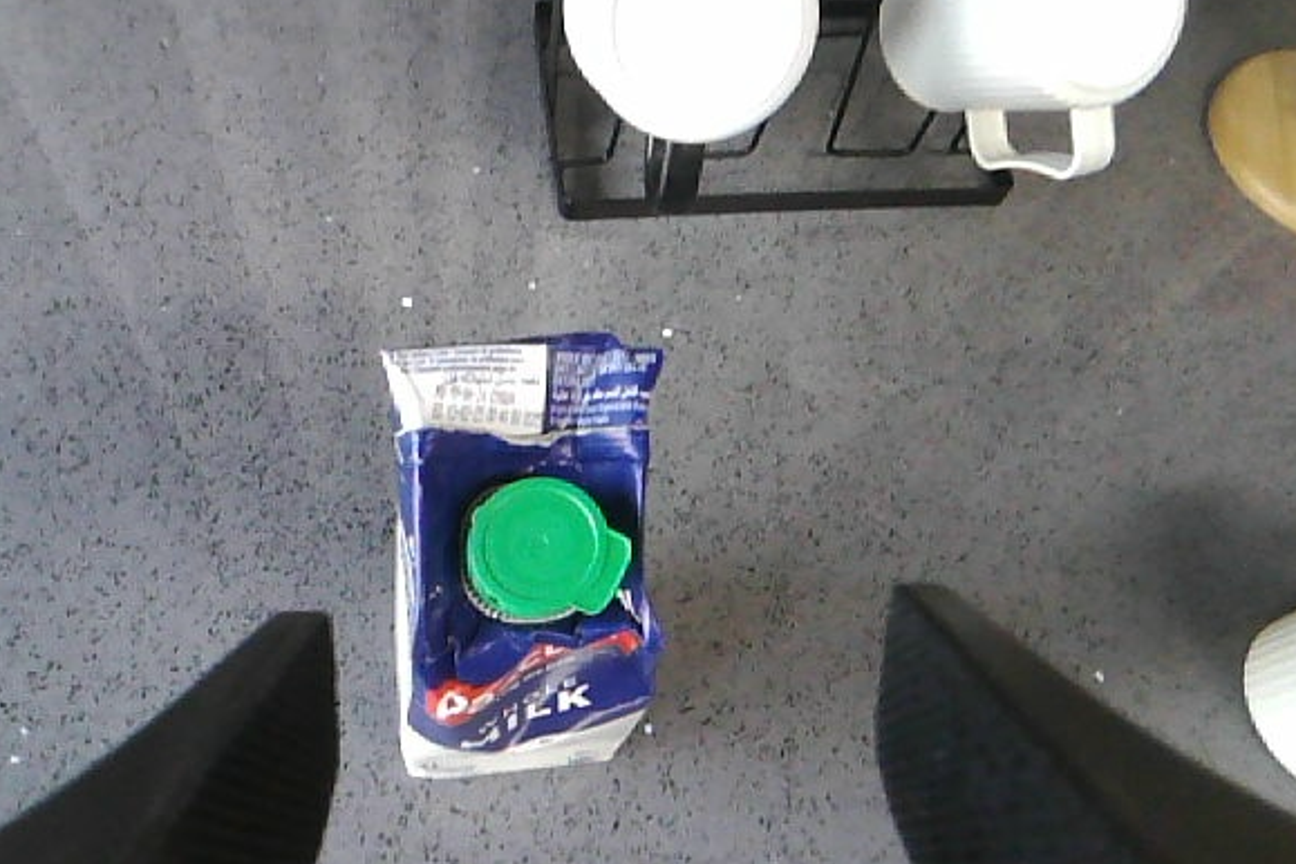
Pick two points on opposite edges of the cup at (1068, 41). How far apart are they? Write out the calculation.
Actual span ≈ 12.0 cm
Edge pixels: (880, 41), (1176, 41)
Span in the image = 1176 - 880 = 296 px
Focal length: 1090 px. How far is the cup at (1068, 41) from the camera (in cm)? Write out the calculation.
Depth = focal length × actual span / span in the image = 1090 × 12.0 / 296 = 44.2 cm
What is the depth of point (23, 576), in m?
0.414
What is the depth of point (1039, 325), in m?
0.530
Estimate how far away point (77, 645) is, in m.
0.406
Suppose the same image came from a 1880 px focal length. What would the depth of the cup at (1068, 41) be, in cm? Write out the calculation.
Depth = focal length × actual span / span in the image = 1880 × 12.0 / 296 = 76.2 cm
